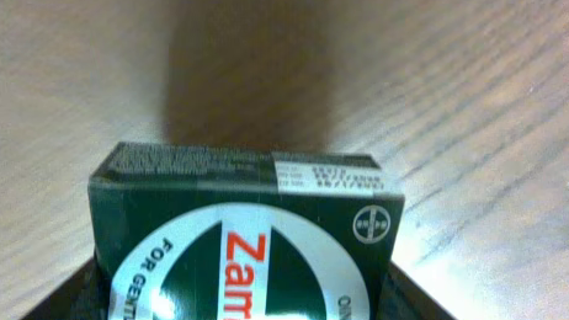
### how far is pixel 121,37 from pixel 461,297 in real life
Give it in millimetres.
Roughly 144 mm

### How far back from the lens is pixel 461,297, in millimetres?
Roughly 150 mm

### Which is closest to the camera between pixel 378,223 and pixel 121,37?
Pixel 378,223

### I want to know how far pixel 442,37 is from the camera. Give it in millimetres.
Roughly 117 mm

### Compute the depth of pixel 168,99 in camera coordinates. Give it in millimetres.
Roughly 120 mm

